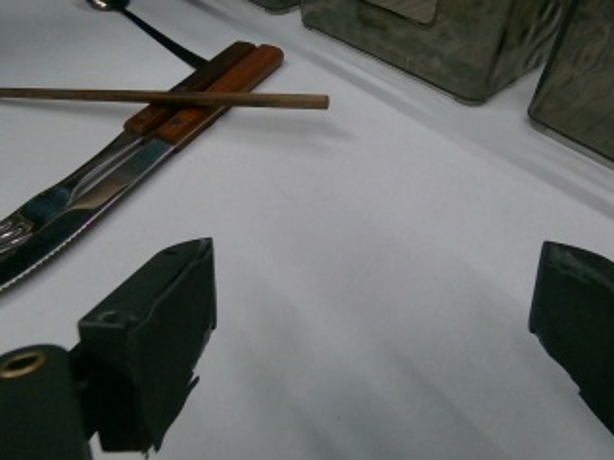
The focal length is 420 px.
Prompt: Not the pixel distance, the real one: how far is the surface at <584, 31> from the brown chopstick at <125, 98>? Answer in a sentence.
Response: The surface at <584, 31> and the brown chopstick at <125, 98> sit about 220 millimeters from each other.

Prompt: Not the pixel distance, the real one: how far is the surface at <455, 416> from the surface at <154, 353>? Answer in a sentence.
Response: The surface at <455, 416> and the surface at <154, 353> sit about 93 millimeters from each other.

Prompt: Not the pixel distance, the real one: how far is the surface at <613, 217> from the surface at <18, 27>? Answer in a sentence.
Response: The surface at <613, 217> and the surface at <18, 27> sit about 393 millimeters from each other.

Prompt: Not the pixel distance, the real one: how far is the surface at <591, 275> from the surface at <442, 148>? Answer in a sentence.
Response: The surface at <591, 275> and the surface at <442, 148> sit about 132 millimeters from each other.

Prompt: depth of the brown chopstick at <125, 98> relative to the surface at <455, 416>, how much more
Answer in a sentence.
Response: Seen from the camera, the brown chopstick at <125, 98> lies further off than the surface at <455, 416> by about 108 millimeters.

